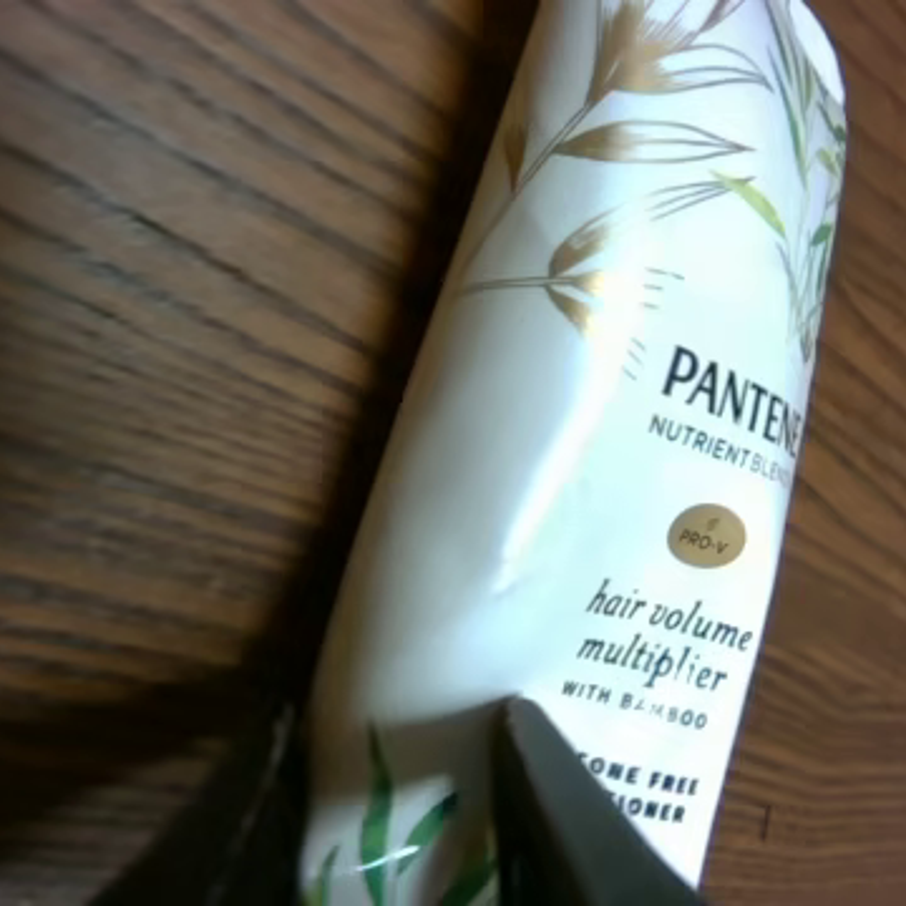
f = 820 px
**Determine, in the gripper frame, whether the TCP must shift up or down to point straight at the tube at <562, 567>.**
up

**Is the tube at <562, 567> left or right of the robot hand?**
right

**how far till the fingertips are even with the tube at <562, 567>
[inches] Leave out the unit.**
0.3

